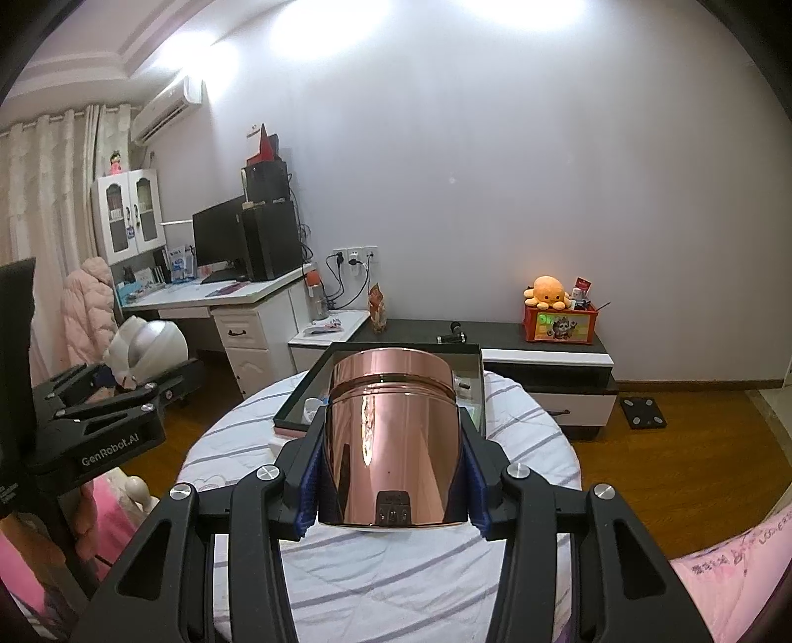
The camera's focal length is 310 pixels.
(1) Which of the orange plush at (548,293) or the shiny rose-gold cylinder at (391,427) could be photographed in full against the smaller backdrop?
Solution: the shiny rose-gold cylinder
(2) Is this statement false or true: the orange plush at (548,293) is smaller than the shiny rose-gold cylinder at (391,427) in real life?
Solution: false
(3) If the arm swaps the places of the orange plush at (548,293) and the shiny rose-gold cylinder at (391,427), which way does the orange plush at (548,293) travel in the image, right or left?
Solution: left
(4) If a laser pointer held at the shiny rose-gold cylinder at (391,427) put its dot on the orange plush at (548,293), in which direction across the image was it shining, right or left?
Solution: right
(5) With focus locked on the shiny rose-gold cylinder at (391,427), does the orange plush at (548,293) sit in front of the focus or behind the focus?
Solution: behind the focus
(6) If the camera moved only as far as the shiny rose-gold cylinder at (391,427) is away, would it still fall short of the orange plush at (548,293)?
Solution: yes
